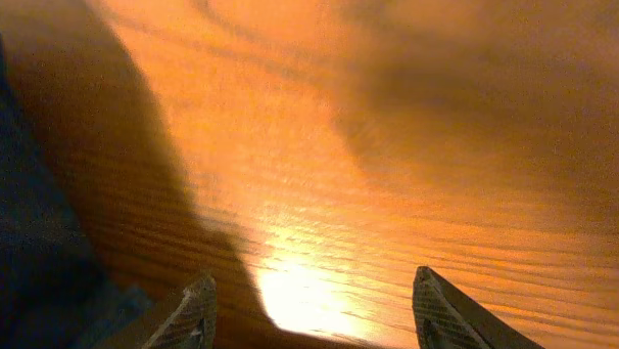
Compared with pixel (197, 299), is pixel (279, 95) closer to the camera?
=> No
I want to know how far pixel (562, 304) is from the camera. (Unit: inches)
=> 7.3
distance from camera to pixel (204, 89)? (Unit: inches)
=> 8.3
Which is nearer in depth, pixel (426, 203) or pixel (208, 305)?
=> pixel (208, 305)
How far off is pixel (414, 235) from whoever took this picture? (Unit: inches)
=> 7.7
